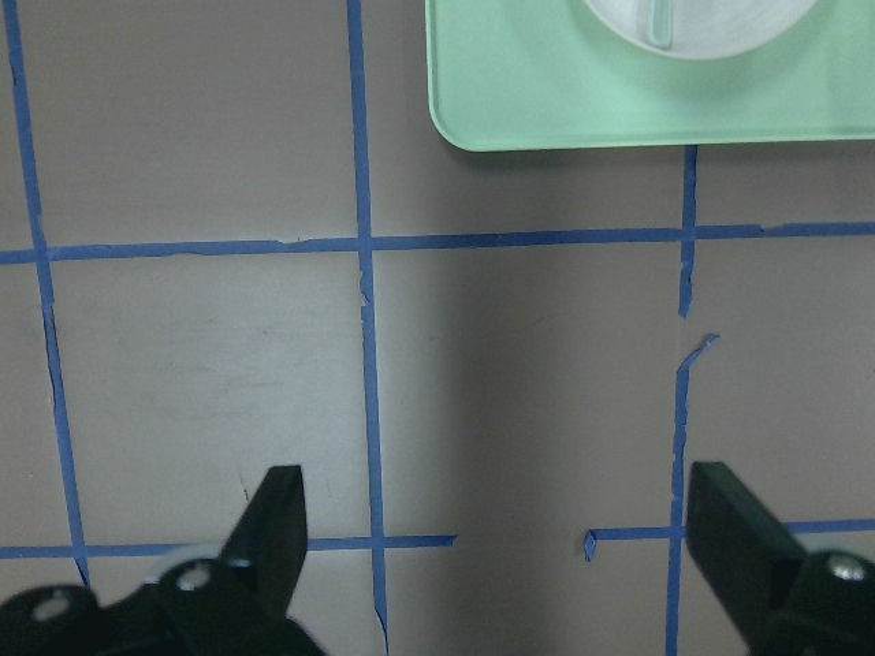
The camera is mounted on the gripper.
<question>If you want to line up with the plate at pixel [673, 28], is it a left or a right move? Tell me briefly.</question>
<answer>The lateral correction needed for the plate at pixel [673, 28] is to the right.</answer>
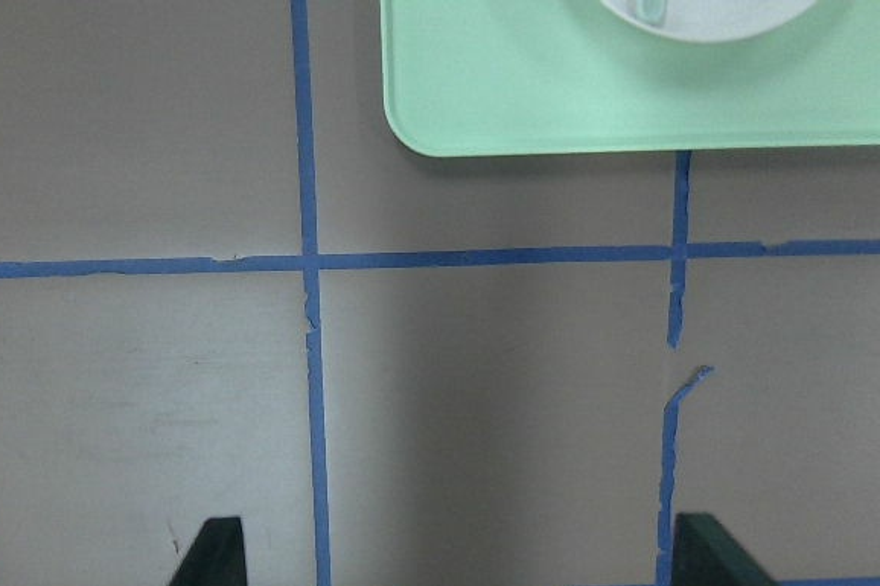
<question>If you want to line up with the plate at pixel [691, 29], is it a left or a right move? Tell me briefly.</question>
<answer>The lateral correction needed for the plate at pixel [691, 29] is to the right.</answer>
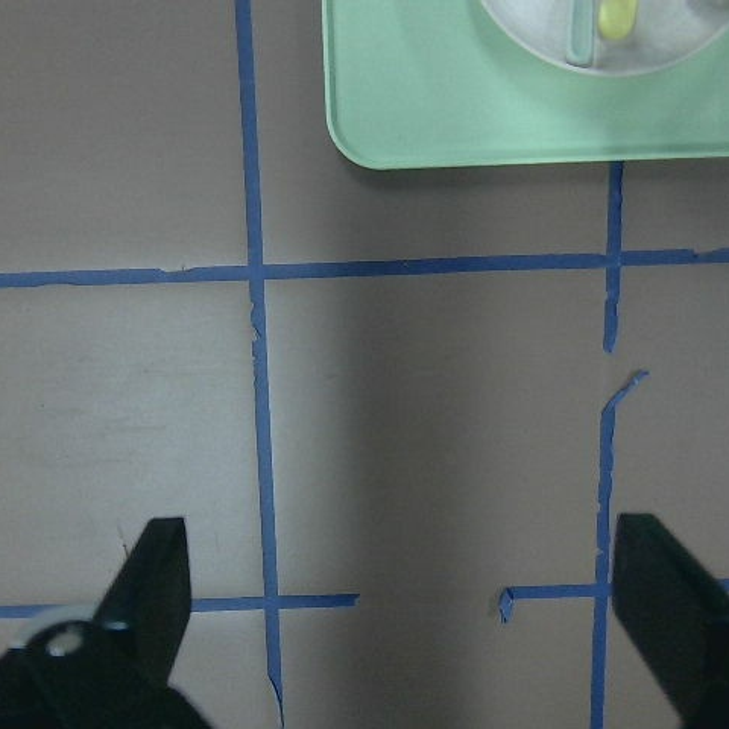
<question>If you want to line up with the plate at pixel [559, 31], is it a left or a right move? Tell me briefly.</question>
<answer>The lateral correction needed for the plate at pixel [559, 31] is to the right.</answer>
